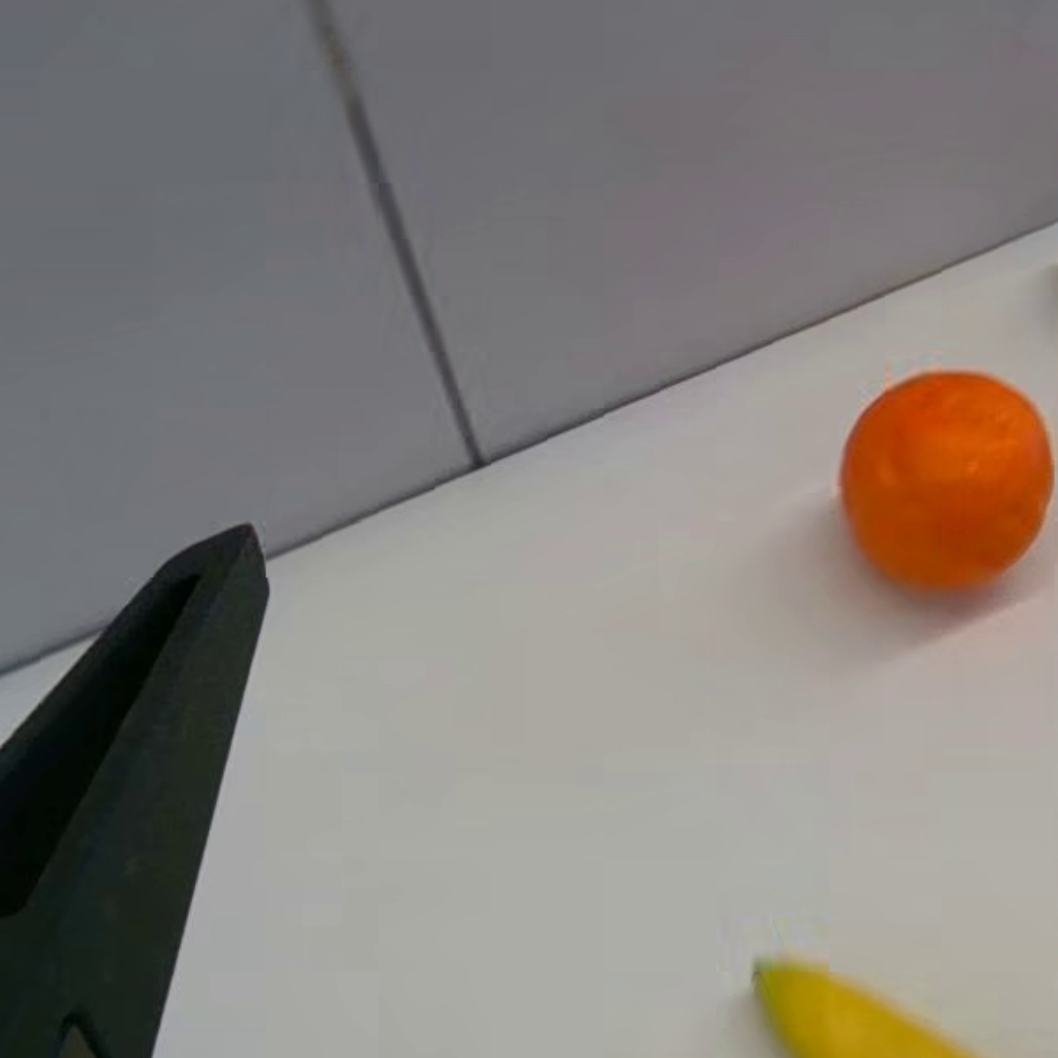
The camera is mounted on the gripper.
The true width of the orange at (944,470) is seven centimetres.
